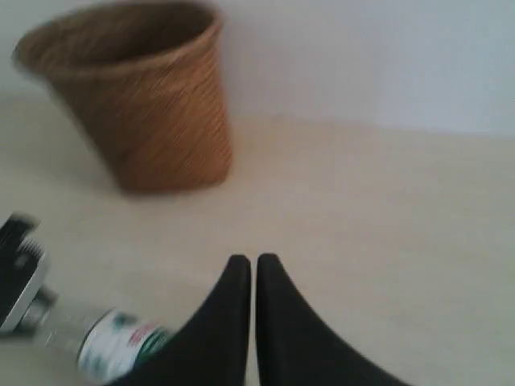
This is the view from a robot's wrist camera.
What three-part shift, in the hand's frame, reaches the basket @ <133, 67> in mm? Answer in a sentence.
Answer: For the tool tip to get to the basket @ <133, 67>, move it 126 millimeters left, 33 millimeters up and 338 millimeters forward.
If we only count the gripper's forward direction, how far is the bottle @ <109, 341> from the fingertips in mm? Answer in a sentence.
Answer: In the pointing direction, the distance still to close between the jaws and the bottle @ <109, 341> is 175 millimeters.
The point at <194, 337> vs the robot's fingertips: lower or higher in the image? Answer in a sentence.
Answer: The point at <194, 337> is lower in the image.
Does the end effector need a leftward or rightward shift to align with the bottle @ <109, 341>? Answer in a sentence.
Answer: Relative to my fingers, the bottle @ <109, 341> is on my left.
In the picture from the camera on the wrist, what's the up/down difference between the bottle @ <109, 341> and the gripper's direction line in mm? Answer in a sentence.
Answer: To bring the jaws onto the bottle @ <109, 341> vertically in the wrist view, the gripper should travel 182 millimeters down.
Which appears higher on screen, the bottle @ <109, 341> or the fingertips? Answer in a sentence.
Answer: The fingertips are higher in the photo.
